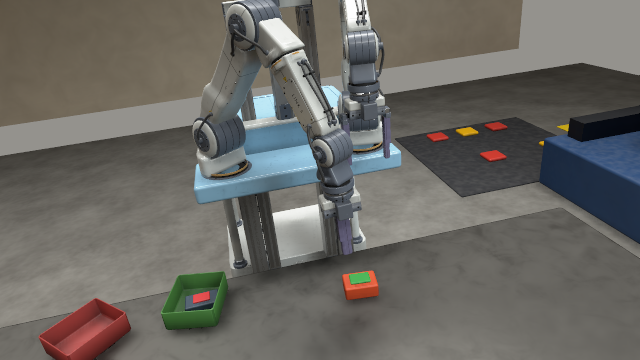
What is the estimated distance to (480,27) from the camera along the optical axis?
285.48 inches

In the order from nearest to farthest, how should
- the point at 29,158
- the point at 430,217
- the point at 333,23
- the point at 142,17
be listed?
the point at 430,217 < the point at 29,158 < the point at 142,17 < the point at 333,23

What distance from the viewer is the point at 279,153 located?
1.236 meters

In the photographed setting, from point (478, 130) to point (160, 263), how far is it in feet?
10.103

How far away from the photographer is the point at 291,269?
1166 millimetres

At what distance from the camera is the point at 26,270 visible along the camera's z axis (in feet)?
9.425

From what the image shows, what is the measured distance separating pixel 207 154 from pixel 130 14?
232.93 inches

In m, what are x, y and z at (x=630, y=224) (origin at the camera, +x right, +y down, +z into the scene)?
(1.743, 0.250, 2.501)

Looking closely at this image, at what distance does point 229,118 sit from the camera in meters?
1.091

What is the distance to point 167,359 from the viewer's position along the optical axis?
92.9 cm

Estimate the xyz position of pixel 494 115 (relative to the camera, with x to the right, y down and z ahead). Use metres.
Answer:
(1.818, -0.672, 4.641)

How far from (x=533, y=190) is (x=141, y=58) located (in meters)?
5.464

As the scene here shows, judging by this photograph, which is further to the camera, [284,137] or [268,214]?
[268,214]

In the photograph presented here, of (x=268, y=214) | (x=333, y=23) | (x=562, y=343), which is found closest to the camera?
(x=562, y=343)

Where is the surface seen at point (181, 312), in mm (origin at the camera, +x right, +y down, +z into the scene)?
(-306, 292, 983)

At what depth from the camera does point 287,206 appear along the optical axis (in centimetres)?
329.9

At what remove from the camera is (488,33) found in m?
7.322

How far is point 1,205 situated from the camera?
3.839 metres

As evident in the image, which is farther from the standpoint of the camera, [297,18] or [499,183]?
[499,183]

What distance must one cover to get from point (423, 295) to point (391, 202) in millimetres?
2189

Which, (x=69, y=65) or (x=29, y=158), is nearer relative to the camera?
(x=29, y=158)

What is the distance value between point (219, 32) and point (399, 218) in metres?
4.632

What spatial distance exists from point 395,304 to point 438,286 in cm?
11.9
